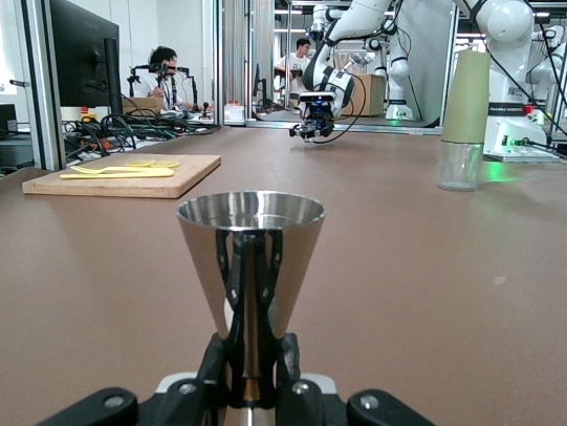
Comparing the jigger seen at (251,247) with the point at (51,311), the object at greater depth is the point at (51,311).
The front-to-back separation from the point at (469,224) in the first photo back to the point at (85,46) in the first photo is 80.6 cm.
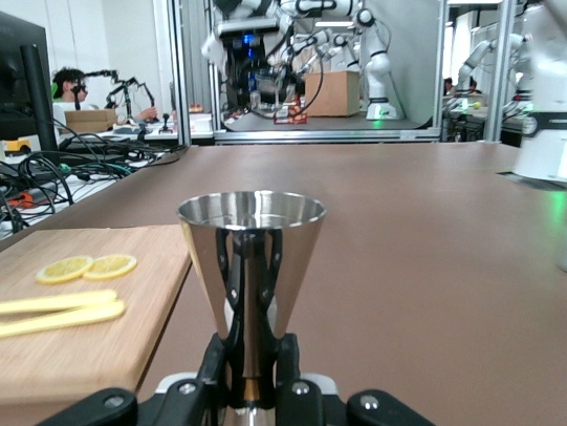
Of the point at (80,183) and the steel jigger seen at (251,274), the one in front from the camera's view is the steel jigger seen at (251,274).
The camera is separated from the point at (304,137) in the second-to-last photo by 127.4 cm.
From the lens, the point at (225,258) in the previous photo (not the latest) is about 11.1 cm away.
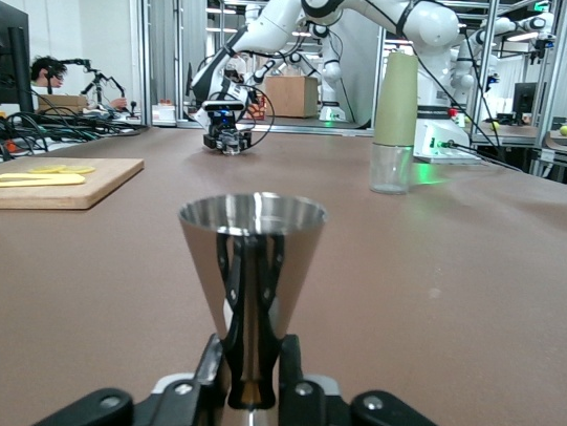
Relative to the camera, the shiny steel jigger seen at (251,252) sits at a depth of 10.9 cm.
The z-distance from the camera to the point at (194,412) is 10.8 cm.
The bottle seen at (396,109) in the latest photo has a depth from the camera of 66.6 cm.
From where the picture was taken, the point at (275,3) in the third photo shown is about 109.7 cm away.
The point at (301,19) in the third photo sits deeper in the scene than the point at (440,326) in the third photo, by 85.0 cm.
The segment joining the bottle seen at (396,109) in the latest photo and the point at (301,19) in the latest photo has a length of 61.8 cm.
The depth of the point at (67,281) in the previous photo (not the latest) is 40.9 cm.
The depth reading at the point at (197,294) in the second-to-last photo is 42.1 cm.
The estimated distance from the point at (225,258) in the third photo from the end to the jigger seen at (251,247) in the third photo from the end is 0.8 cm.
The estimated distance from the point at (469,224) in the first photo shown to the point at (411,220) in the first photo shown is 7.0 cm.
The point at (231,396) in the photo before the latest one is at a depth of 13.5 cm.
